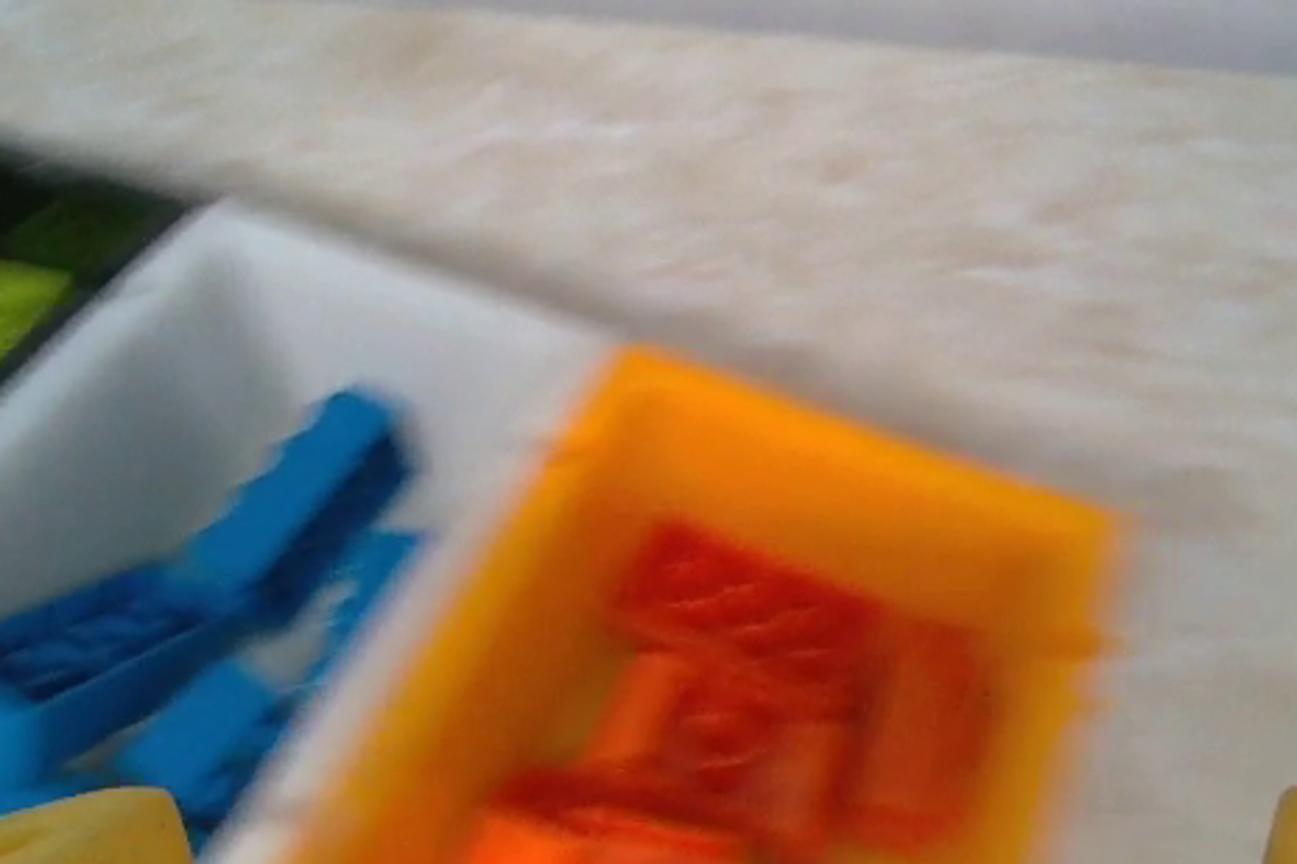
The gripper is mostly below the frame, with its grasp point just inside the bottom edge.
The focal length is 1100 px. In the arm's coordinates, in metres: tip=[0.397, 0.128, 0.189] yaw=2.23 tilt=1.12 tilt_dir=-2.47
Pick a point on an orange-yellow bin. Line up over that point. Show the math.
Orange-yellow bin: at (862, 457)
Spot straight below the gripper: below the image
Offset right in the image ≈ 0.029 m
Offset up in the image ≈ 0.116 m
Image right, in the arm's axes = (cos(yaw), sin(yaw)) = (cos(2.23), sin(2.23)) = (-0.612, 0.790)
Image up, in the arm's axes = (-sin(yaw), cos(yaw)) = (-0.790, -0.612)
Move = offset right · image right + offset up · image up = 0.029 · (-0.612, 0.790) + 0.116 · (-0.790, -0.612) = (-0.109, -0.048) m
New position = tip + move = (0.397, 0.128) + (-0.109, -0.048) = (0.288, 0.080) m
Distance to move = √((-0.109)² + (-0.048)²) = 0.119 m
Lined up to begin with (within 0.02 m)? 0.119 ≥ 0.02, so no
